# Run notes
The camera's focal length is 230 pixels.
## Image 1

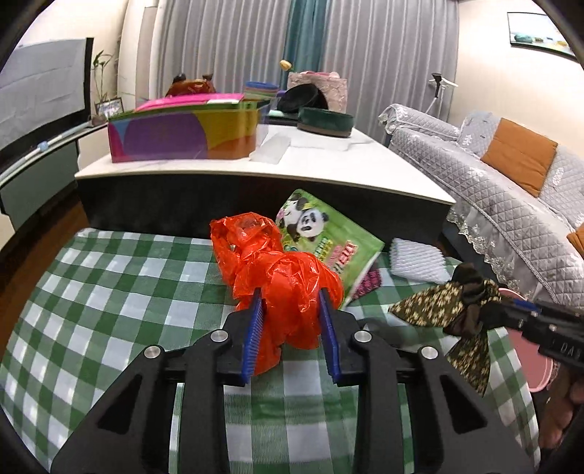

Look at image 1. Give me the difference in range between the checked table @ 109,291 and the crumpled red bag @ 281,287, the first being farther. roughly 0.081 m
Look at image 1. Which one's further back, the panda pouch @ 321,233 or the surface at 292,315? the panda pouch @ 321,233
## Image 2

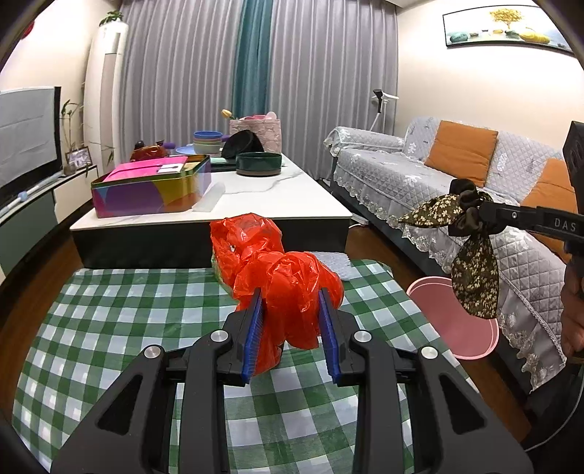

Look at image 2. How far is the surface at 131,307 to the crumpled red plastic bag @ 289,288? roughly 0.327 m
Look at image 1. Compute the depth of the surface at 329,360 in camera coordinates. roughly 0.075 m
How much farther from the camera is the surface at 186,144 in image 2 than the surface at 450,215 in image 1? 1.011 m
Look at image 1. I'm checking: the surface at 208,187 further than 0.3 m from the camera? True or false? false
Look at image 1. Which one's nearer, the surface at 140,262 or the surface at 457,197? the surface at 140,262
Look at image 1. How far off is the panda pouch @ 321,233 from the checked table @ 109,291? roughly 0.254 m
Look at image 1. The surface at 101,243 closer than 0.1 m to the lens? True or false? false
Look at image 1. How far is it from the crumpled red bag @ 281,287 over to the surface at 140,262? roughly 0.230 m
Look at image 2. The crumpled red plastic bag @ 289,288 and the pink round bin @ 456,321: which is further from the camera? the pink round bin
